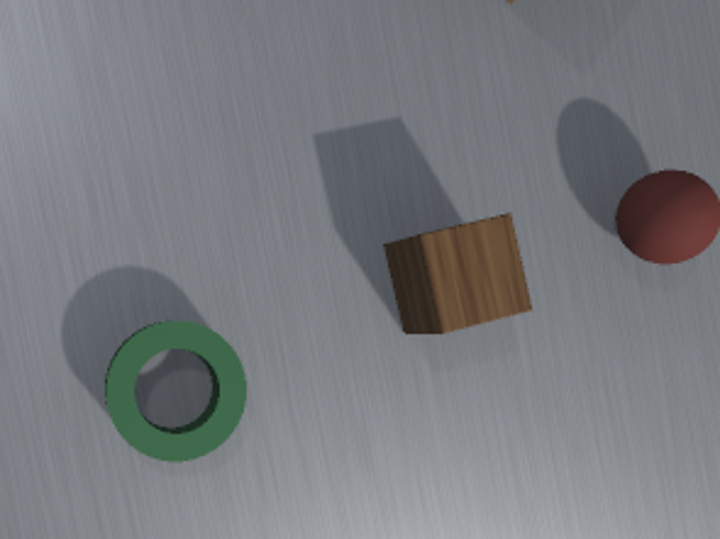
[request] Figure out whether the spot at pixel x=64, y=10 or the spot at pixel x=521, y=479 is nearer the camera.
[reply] the spot at pixel x=64, y=10
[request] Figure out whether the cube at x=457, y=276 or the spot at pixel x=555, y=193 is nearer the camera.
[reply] the cube at x=457, y=276
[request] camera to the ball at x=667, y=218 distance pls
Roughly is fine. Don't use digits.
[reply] thirty-five centimetres
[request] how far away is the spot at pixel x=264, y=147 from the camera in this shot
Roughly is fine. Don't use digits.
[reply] thirty-three centimetres
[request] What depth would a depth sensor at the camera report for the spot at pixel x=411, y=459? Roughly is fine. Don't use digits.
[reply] thirty-four centimetres
